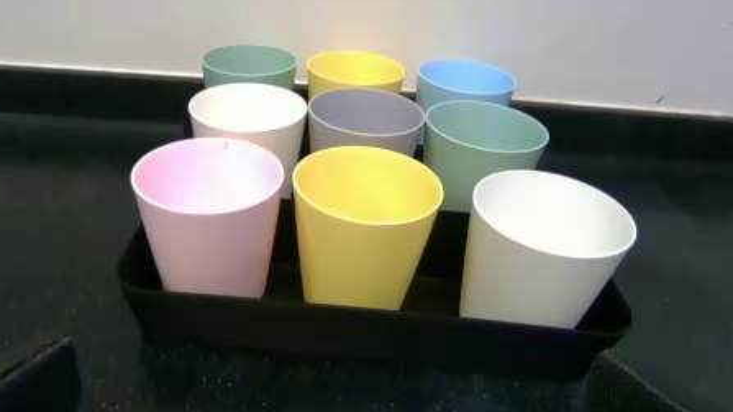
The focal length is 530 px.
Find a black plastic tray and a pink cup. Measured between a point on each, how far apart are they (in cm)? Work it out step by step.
Black plastic tray: at (422, 335), depth ~ 26.7 cm
Pink cup: at (207, 179), depth ~ 29.4 cm
Difference in the image plane ~ 13.8 cm
Depth difference = 29.4 - 26.7 = 2.7 cm
Total distance = sqrt(difference in the image plane**2 + depth difference**2) = sqrt(13.8**2 + 2.7**2) = 14.1 cm
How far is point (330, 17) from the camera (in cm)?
46.5
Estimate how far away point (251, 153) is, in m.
0.288
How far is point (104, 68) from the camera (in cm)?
50.7
